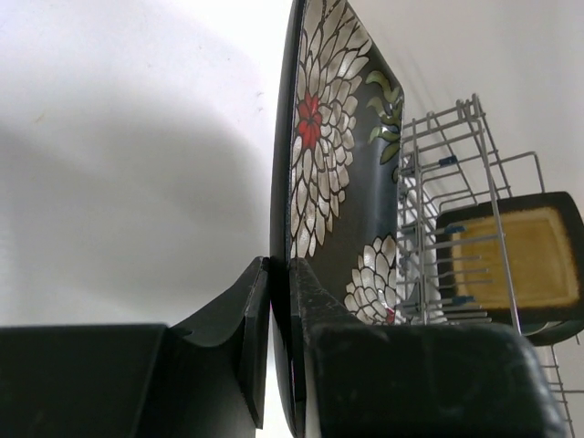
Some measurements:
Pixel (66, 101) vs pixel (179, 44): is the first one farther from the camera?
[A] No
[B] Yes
[A]
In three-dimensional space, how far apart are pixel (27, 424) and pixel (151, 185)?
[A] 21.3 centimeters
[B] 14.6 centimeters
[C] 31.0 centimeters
[A]
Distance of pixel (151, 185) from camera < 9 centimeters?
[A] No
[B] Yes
[A]
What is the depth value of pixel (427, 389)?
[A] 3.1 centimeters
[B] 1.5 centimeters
[A]
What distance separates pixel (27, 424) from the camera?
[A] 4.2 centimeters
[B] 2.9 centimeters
[B]
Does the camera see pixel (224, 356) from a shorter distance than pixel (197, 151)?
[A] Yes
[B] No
[A]
